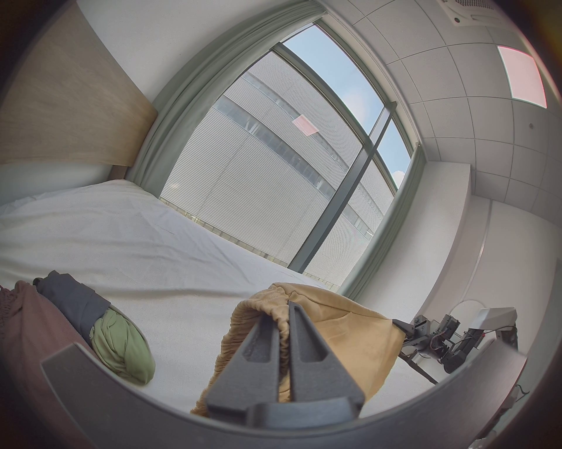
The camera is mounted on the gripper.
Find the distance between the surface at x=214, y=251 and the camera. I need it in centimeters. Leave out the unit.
75.3

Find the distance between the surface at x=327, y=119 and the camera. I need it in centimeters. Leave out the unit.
128.2

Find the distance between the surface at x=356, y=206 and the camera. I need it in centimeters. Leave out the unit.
157.7

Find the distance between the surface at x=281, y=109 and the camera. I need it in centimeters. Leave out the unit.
109.8

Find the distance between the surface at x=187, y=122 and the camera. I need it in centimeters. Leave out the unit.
73.8

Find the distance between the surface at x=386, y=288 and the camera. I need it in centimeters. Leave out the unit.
159.1

